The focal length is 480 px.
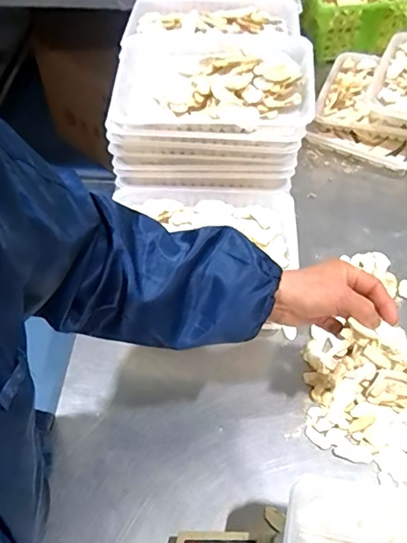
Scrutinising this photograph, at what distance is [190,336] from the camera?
0.450 m

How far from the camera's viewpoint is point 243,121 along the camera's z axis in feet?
2.009

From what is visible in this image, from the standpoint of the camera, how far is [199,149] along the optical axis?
637 mm

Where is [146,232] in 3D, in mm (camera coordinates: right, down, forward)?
(-52, -30, 441)

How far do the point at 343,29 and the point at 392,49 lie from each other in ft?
0.399

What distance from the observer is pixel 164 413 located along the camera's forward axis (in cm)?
57.4

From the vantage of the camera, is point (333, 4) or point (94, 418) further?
point (333, 4)

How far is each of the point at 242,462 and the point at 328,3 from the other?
889mm

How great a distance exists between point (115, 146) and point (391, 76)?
1.784 ft

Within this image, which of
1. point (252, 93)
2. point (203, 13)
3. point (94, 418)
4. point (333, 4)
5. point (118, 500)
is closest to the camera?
point (118, 500)

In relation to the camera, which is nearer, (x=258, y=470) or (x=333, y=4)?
(x=258, y=470)

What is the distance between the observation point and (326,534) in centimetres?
37.7

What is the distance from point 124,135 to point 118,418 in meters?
0.345

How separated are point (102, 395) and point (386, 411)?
35.0 cm

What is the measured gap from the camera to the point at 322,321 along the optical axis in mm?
511

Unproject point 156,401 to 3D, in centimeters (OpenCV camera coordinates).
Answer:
(-6.0, 16.7, 58.9)

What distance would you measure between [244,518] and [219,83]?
50.2 cm

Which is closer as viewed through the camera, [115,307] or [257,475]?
[115,307]

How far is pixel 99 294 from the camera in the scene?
42.2 centimetres

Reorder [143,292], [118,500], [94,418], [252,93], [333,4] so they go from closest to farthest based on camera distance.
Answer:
[143,292] → [118,500] → [94,418] → [252,93] → [333,4]

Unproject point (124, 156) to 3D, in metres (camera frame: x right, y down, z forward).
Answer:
(-0.101, -0.138, 0.652)

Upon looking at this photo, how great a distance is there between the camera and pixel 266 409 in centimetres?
57.9

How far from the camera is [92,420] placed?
56.8 cm
